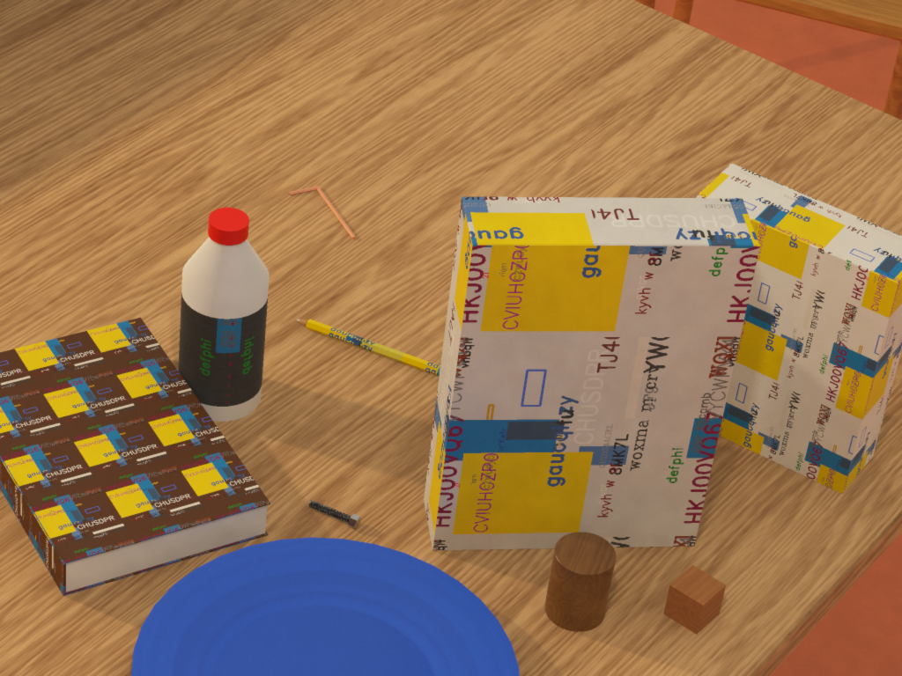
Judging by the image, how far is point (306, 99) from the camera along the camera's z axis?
228.7 centimetres

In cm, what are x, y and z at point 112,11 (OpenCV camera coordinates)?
(-32.2, -31.0, 237.2)

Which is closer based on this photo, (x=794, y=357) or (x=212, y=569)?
(x=212, y=569)

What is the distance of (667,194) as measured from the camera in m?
2.226

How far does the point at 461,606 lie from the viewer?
5.803 feet

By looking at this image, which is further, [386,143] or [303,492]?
[386,143]

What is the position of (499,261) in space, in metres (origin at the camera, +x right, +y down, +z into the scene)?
(0.033, -0.051, 1.672)

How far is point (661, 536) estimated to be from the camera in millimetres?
1854

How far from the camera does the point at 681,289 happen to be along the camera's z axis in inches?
67.21

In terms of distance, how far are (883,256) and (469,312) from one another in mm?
332

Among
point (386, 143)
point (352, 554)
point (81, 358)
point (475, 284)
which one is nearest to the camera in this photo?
point (475, 284)

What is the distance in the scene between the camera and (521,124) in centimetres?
229.0

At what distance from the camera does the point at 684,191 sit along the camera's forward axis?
2.232 meters

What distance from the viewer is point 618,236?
168.4 centimetres

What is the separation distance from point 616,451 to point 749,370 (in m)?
0.176

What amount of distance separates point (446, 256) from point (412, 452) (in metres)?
0.258
